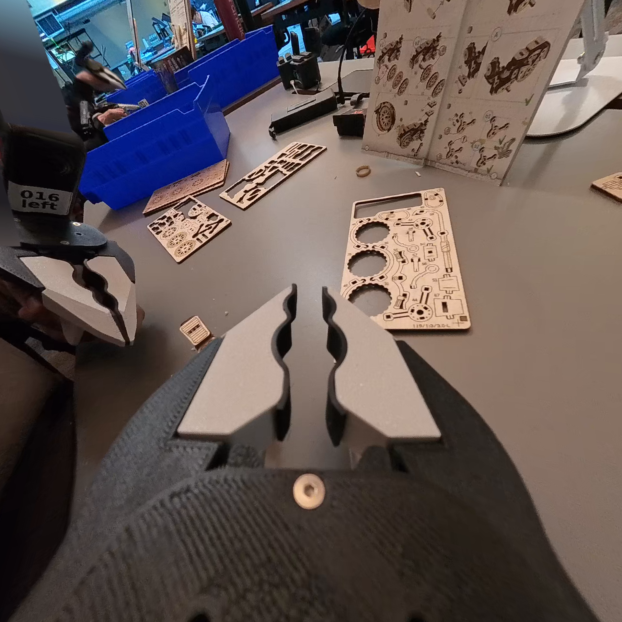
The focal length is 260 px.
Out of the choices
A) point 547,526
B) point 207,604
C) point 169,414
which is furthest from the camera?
point 547,526

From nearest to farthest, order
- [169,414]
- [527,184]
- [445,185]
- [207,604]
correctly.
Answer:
[207,604] → [169,414] → [527,184] → [445,185]

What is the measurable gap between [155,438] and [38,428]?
0.257 meters

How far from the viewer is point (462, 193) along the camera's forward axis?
250 mm

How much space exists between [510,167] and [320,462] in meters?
0.287

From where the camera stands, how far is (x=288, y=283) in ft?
0.830

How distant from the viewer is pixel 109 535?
0.047 meters

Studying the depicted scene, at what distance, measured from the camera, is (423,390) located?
75 millimetres

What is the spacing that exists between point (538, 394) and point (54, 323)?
1.219 feet

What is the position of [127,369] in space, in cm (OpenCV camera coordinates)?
(-17.9, 5.7, 25.4)

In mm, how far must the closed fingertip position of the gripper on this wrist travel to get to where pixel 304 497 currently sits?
113

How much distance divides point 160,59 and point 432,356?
4.007 ft

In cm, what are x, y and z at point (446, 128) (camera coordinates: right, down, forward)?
(13.6, -18.3, 26.2)

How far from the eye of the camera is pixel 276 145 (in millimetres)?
480

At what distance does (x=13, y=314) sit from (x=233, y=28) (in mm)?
1128

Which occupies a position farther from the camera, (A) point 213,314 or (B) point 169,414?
(A) point 213,314

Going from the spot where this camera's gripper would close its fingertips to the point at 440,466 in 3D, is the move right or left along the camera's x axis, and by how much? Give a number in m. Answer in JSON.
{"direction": "right", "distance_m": 0.029}

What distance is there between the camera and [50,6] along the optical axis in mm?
4172

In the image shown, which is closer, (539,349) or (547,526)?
(547,526)

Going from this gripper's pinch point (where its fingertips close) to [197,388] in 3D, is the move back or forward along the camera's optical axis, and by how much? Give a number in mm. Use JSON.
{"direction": "back", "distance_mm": 78}

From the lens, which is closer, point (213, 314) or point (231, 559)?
point (231, 559)

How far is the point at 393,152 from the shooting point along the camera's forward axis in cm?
30.8

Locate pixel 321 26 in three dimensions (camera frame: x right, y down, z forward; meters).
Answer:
(0.103, -2.791, 2.559)

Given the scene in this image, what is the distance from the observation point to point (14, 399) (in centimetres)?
20.5

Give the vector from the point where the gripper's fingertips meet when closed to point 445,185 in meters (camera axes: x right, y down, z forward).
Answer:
(0.137, -0.113, 0.113)

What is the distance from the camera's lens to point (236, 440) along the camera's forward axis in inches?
2.48

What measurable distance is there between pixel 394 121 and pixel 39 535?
18.38 inches
